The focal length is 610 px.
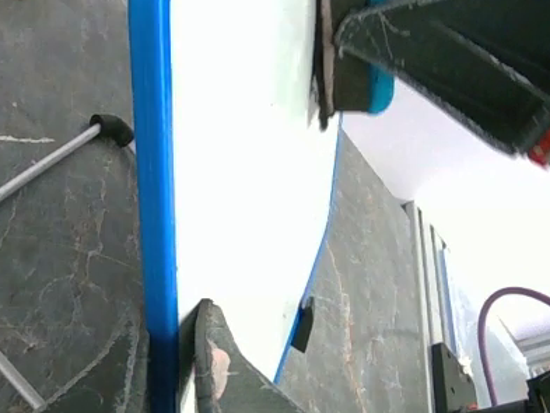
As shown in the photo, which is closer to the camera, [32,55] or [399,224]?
[32,55]

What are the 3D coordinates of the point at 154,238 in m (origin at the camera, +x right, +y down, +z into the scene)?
(-0.023, 0.006, 0.112)

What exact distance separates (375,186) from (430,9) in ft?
1.431

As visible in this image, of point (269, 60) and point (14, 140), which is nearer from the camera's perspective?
point (269, 60)

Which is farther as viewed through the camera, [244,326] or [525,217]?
[525,217]

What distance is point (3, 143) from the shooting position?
247 mm

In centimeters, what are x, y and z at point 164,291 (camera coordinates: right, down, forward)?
(-2.1, 1.6, 11.5)

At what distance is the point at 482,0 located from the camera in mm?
219

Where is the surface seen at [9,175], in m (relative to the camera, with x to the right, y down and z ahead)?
(-0.112, -0.013, 0.242)

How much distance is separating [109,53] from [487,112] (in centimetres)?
21.2

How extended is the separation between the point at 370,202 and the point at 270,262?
1.364 ft

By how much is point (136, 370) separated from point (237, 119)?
72 mm

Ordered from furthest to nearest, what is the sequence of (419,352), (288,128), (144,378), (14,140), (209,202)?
(419,352), (14,140), (288,128), (209,202), (144,378)

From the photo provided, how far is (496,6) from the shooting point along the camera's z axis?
21.9 cm

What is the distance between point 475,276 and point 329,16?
62.9 centimetres

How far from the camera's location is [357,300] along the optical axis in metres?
0.488

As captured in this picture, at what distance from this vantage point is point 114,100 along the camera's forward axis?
330 mm

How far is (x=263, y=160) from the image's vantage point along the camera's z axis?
183 mm

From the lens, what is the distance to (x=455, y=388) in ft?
1.837

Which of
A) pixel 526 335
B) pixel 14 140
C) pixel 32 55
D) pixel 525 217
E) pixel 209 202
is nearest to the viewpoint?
pixel 209 202

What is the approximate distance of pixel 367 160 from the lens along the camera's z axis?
2.304 ft

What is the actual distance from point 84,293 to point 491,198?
1.916ft

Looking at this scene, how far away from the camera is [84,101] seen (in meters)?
0.306
